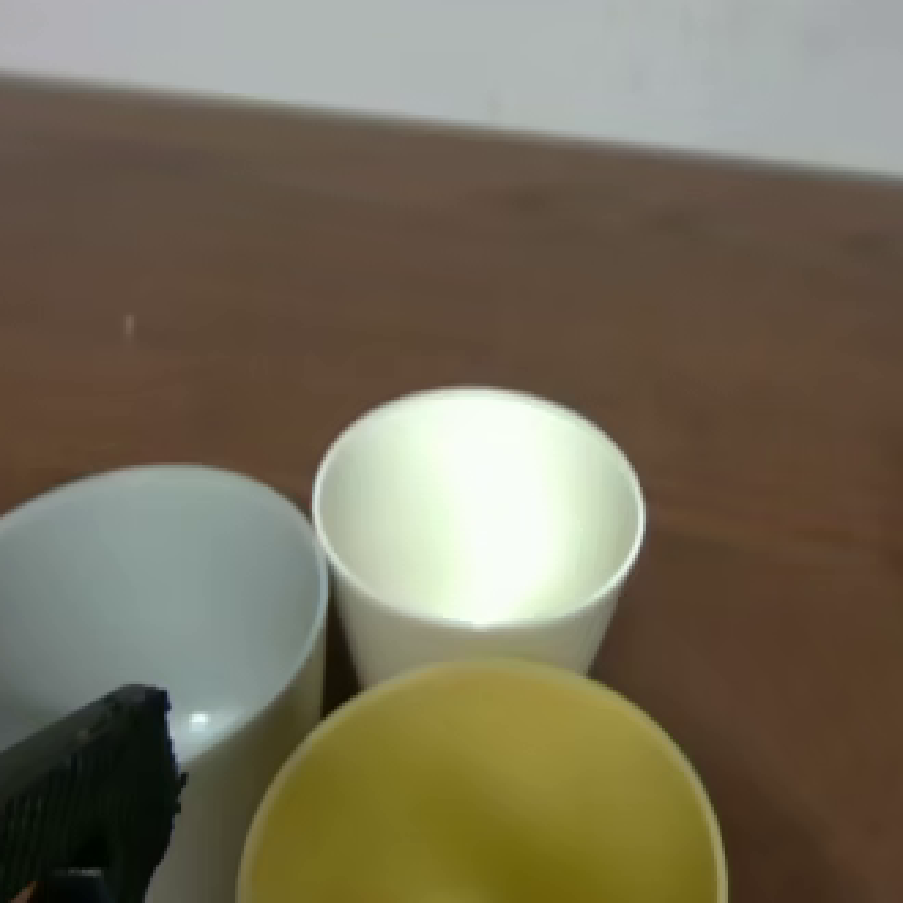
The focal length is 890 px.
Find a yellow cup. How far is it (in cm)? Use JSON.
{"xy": [485, 783], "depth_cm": 18.4}
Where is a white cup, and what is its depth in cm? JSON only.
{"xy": [146, 576], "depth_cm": 21.3}
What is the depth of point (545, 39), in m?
0.533
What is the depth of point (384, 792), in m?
0.174
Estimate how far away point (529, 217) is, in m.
0.488
